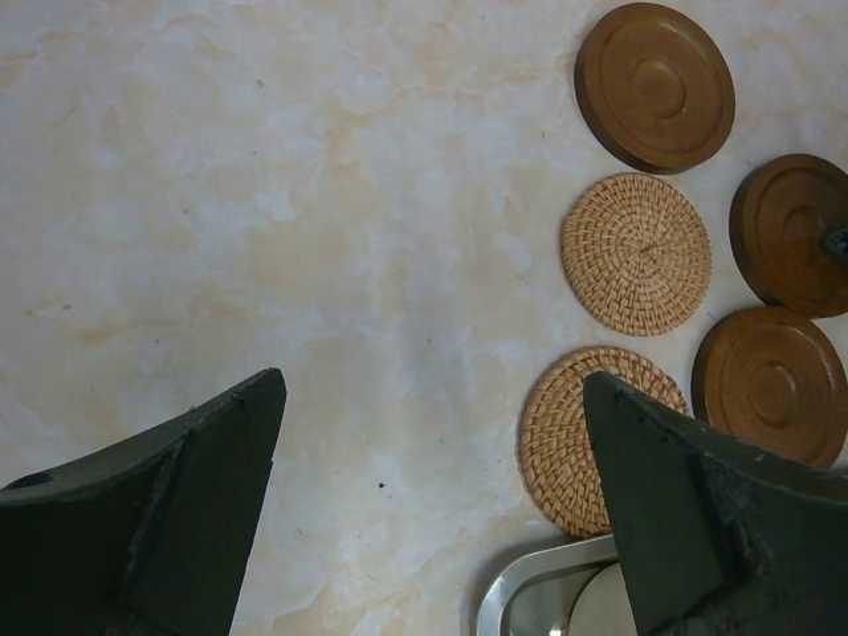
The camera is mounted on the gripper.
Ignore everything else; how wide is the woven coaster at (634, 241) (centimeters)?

9.5 centimeters or so.

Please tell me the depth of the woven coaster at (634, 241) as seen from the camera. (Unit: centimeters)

The depth is 30.2 centimeters.

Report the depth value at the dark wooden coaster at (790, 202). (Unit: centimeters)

Approximately 32.9 centimeters.

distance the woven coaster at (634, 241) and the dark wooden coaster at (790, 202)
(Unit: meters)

roughly 0.119 meters

